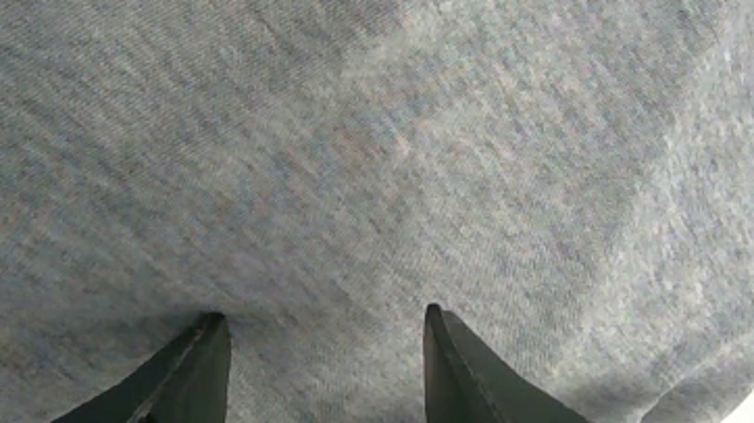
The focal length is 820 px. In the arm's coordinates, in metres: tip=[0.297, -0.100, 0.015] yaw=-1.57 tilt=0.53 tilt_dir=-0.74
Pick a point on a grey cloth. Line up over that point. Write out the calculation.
Grey cloth: pixel (69, 38)
Going straight down, the gripper lands at: (304, 309)
Error right in the picture ≈ -0.035 m
Error up in the picture ≈ 0.057 m
Picture right, in the arm's axes = (cos(yaw), sin(yaw)) = (cos(-1.57), sin(-1.57)) = (0.001, -1.000)
Picture up, in the arm's axes = (-sin(yaw), cos(yaw)) = (1.000, 0.001)
Move = error right * picture right + error up * picture up = -0.035 * (0.001, -1.000) + 0.057 * (1.000, 0.001) = (0.057, 0.035) m
Goal = tip + move = (0.297, -0.100) + (0.057, 0.035) = (0.354, -0.065) m
Length of the move = sqrt(0.057^2 + 0.035^2) = 0.067 m
Already lined up (within 0.02 m)? 0.067 >= 0.02, so no
